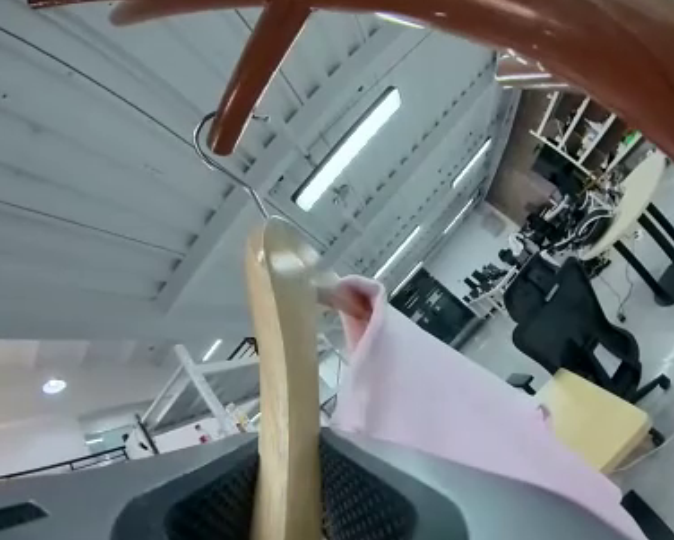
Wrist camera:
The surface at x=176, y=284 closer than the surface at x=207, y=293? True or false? True.
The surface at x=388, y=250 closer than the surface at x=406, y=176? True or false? False.
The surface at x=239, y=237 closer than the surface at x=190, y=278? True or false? False.
